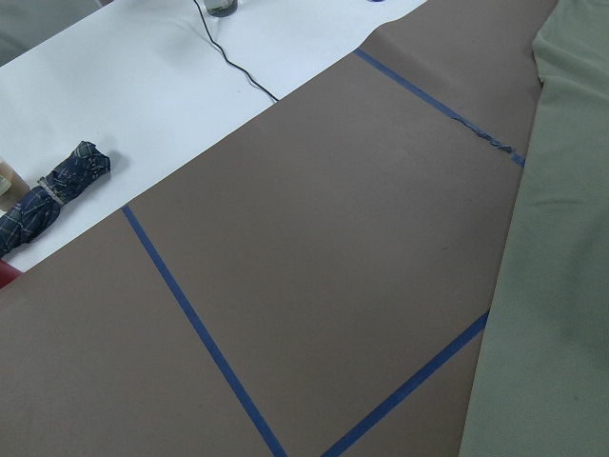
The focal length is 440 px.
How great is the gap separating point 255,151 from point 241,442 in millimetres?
352

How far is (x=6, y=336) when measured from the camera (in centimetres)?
51.7

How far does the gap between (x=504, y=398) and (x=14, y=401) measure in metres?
0.499

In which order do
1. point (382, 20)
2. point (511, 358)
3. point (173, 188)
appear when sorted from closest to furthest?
point (511, 358) < point (173, 188) < point (382, 20)

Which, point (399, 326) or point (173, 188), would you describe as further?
point (173, 188)

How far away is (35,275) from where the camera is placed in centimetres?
55.4

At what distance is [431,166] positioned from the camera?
0.531 m

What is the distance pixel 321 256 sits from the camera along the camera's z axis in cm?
49.7

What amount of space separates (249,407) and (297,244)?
0.182 meters

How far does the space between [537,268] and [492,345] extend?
9.5 cm

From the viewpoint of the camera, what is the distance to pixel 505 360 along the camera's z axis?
407mm

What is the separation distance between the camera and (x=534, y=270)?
0.445 meters

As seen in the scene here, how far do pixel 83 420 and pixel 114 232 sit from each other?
0.224 m

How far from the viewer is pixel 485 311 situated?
0.434 meters

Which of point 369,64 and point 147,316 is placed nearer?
point 147,316

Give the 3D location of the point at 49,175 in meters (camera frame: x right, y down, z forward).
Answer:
(-0.415, -0.090, 0.718)

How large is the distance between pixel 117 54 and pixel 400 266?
2.635 ft

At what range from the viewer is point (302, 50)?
0.841 metres

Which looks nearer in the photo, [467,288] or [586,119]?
[467,288]

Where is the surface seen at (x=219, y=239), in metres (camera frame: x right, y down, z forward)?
(-0.103, 0.010, 0.533)

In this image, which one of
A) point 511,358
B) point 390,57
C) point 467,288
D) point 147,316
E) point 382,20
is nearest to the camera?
point 511,358

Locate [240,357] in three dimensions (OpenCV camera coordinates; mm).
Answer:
(-67, 130, 455)

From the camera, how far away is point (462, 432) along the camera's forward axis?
1.265 feet
